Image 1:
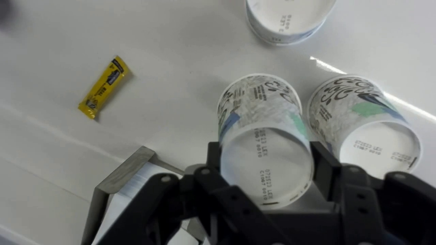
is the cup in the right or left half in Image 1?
right
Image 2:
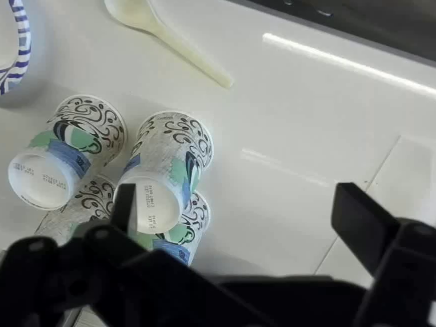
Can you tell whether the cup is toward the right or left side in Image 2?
left
